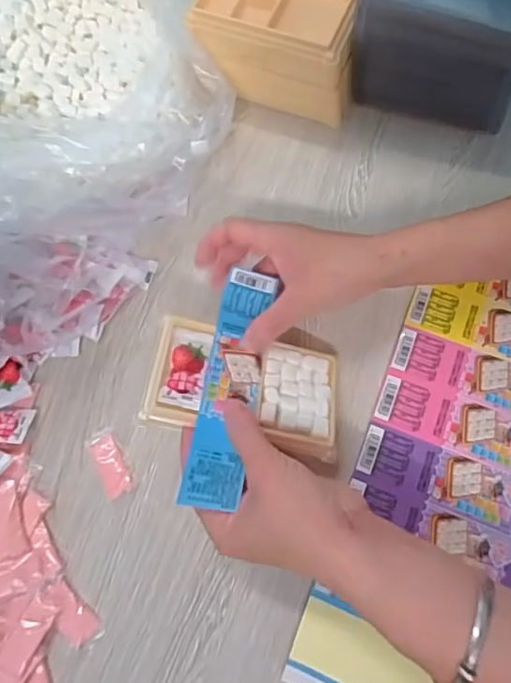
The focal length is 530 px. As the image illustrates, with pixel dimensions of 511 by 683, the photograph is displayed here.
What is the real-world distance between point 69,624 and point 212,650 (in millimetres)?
99

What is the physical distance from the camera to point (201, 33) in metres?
0.43

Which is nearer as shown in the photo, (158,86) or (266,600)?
(266,600)

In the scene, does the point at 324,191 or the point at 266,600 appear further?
the point at 324,191

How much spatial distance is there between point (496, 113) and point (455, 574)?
0.36 metres

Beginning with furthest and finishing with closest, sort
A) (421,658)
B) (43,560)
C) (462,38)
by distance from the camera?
(43,560) > (462,38) > (421,658)

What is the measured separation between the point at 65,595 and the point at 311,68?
43.5 cm

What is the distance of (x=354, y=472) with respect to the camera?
401 millimetres

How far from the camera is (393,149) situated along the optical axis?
464 millimetres

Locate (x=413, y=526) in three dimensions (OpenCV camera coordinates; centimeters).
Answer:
(11.6, 12.3, 38.4)

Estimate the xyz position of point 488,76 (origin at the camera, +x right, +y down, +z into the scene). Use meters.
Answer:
(0.196, -0.222, 0.386)

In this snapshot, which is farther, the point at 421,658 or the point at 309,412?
the point at 309,412

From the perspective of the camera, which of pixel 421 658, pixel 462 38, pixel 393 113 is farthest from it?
pixel 393 113

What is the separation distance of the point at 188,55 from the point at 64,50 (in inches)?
6.97

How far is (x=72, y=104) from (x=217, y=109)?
160mm

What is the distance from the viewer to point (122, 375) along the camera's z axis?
1.505 feet

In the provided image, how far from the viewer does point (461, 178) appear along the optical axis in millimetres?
444

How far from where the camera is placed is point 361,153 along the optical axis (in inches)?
18.39

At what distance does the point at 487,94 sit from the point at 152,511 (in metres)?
0.43

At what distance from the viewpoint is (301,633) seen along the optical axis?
0.38m

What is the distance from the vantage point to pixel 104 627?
412mm

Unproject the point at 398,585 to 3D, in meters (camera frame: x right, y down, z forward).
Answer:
(0.079, 0.122, 0.293)

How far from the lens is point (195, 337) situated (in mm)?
384
